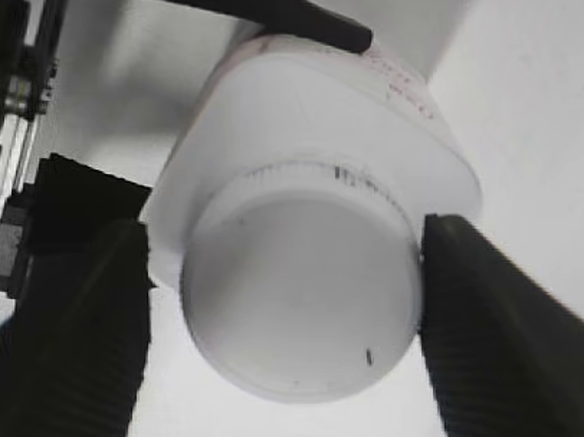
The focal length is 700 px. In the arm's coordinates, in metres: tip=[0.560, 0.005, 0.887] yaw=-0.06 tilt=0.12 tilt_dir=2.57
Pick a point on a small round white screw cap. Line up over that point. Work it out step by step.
Small round white screw cap: pixel (302, 302)
Going straight down, the gripper lands at: (285, 271)
Offset right in the image: about 0.004 m
Offset up in the image: about 0.001 m
Image right, in the arm's axes = (cos(yaw), sin(yaw)) = (cos(-0.06), sin(-0.06)) = (0.998, -0.060)
Image up, in the arm's axes = (-sin(yaw), cos(yaw)) = (0.060, 0.998)
Move = offset right * image right + offset up * image up = 0.004 * (0.998, -0.060) + 0.001 * (0.060, 0.998) = (0.004, 0.001) m
Goal = tip + move = (0.560, 0.005) + (0.004, 0.001) = (0.564, 0.006) m
Length of the move = sqrt(0.004^2 + 0.001^2) = 0.004 m
Lined up already (within 0.02 m)? 0.004 < 0.02, so yes
